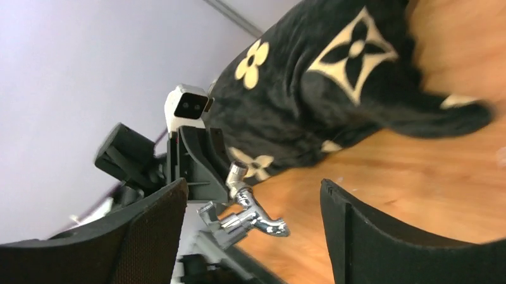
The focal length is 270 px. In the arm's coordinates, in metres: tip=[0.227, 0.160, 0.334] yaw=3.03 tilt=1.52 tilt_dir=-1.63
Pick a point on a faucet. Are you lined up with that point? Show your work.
Faucet: at (231, 228)
Spot straight below the gripper: (466, 271)
Offset right in the picture ≈ -0.111 m
Offset up in the picture ≈ 0.020 m
Picture right, in the arm's axes = (cos(yaw), sin(yaw)) = (cos(3.03), sin(3.03)) = (-0.994, 0.111)
Picture up, in the arm's axes = (-sin(yaw), cos(yaw)) = (-0.111, -0.994)
Move = offset right · picture right + offset up · picture up = -0.111 · (-0.994, 0.111) + 0.020 · (-0.111, -0.994) = (0.108, -0.032) m
Goal = tip + move = (0.227, 0.160) + (0.108, -0.032) = (0.335, 0.128) m
Length of the move = √(0.108² + (-0.032)²) = 0.113 m
Lined up (within 0.02 m)? 0.113 ≥ 0.02, so no
